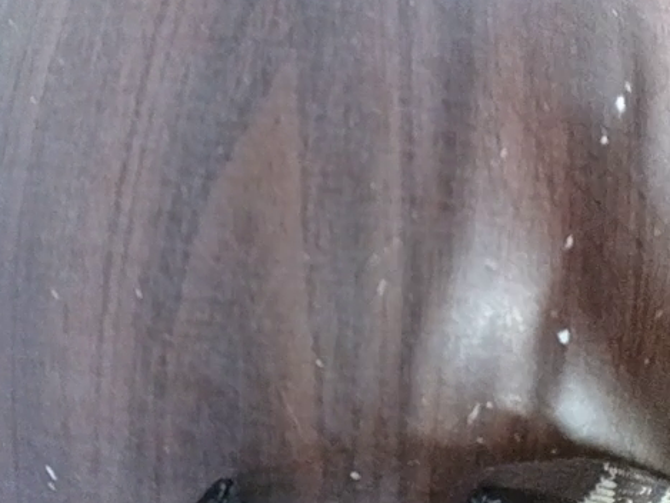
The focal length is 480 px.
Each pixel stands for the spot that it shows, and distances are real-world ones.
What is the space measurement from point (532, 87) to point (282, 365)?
0.084 meters

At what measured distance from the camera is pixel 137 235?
3.69 inches

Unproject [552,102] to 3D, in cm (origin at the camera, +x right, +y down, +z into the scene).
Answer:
(5.1, -3.6, 10.3)

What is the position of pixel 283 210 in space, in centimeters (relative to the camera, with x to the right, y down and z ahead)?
(-1.0, -0.8, 9.7)

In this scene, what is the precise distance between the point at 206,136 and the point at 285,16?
32mm

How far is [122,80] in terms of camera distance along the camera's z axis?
9.3cm

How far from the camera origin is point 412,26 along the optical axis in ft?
0.327

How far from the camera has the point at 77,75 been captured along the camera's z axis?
9.2 centimetres

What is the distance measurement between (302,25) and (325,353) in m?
0.071

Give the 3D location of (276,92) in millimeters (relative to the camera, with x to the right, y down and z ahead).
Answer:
(-12, -33, 97)

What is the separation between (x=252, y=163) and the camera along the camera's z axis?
0.096 meters

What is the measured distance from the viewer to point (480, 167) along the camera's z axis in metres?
0.101

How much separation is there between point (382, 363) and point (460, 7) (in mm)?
83

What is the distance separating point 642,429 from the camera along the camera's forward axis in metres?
0.106

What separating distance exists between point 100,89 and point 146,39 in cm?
1.5

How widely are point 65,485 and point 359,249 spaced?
0.088 m

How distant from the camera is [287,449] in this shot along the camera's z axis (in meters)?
0.097

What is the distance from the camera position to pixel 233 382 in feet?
0.314
